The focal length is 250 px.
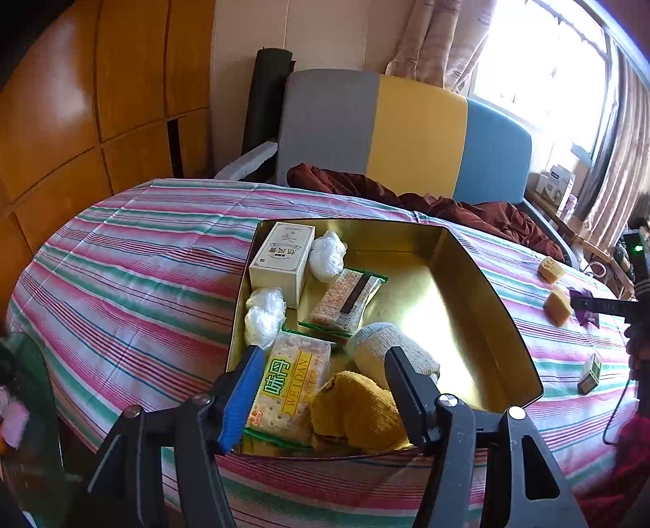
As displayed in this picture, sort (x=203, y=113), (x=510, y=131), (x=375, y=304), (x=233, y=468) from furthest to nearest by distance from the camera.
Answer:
1. (x=203, y=113)
2. (x=510, y=131)
3. (x=375, y=304)
4. (x=233, y=468)

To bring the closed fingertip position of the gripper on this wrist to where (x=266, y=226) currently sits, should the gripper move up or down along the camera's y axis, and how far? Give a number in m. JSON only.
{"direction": "up", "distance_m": 0.110}

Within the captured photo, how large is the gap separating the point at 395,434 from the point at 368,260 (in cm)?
25.4

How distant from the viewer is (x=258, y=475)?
0.149m

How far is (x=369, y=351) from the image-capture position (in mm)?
192

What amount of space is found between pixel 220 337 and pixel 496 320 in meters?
0.310

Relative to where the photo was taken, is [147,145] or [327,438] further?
[147,145]

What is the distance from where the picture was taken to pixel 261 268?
246mm

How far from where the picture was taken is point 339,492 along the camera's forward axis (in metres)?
0.143

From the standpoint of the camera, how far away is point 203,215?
0.420 meters

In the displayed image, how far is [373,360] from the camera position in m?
0.187

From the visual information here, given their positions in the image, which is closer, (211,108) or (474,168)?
(474,168)

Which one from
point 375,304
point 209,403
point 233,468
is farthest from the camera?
point 375,304

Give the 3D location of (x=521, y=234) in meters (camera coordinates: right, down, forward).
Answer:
(0.651, -0.163, 0.612)

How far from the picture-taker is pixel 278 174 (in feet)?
3.246

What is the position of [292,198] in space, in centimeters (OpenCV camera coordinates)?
(-6.1, -17.2, 47.8)

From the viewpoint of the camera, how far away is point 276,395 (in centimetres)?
18.0

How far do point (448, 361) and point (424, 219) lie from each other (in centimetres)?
31.9

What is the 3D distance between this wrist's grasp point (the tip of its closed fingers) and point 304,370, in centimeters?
7.8

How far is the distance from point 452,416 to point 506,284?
0.404m

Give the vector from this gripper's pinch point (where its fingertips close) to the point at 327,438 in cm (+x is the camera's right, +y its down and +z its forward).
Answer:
(0.3, 7.9, 2.8)

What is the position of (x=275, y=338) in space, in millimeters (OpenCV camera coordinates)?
(-43, 49, 219)

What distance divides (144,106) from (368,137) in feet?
3.025

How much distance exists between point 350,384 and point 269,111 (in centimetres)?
114.8

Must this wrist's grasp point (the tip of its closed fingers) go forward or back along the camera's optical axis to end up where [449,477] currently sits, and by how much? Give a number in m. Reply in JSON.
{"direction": "back", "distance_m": 0.090}

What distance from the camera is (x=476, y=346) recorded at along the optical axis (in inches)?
9.90

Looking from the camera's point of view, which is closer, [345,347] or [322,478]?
[322,478]
